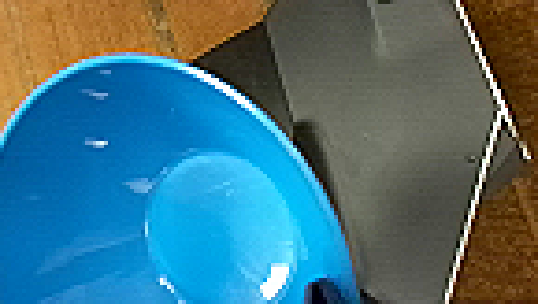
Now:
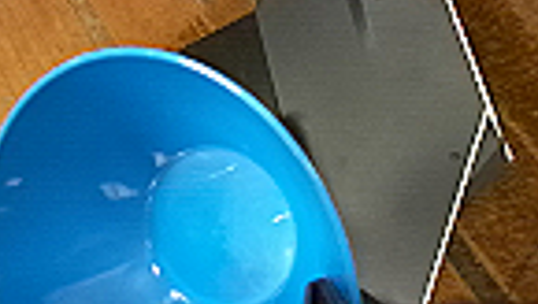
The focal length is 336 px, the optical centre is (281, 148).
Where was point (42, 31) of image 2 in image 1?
out of view
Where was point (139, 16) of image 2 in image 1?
out of view
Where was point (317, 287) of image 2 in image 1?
on the gripper
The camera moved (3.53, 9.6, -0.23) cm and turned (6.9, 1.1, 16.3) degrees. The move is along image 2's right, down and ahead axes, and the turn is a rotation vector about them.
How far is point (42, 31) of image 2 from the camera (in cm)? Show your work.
Match in image 1: out of view, so can't triangulate
Estimated depth ~ 102.6 cm
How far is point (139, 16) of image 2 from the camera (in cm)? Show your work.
Match in image 1: out of view, so can't triangulate
Estimated depth ~ 88.9 cm
